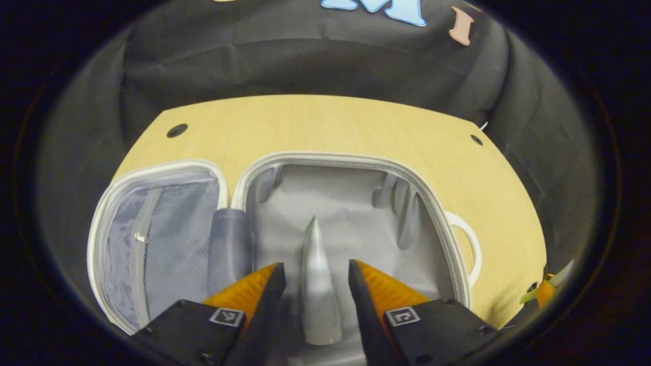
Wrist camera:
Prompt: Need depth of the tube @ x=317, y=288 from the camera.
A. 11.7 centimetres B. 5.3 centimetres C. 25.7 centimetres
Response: A.

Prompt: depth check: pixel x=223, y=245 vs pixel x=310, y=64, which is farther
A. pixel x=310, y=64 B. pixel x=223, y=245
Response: A.

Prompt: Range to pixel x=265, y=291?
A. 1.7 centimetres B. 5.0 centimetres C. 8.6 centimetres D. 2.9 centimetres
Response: C.

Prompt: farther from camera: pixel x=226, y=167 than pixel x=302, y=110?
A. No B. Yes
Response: A.

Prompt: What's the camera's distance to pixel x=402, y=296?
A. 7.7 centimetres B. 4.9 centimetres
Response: A.

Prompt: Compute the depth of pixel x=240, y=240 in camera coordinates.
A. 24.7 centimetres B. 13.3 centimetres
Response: B.

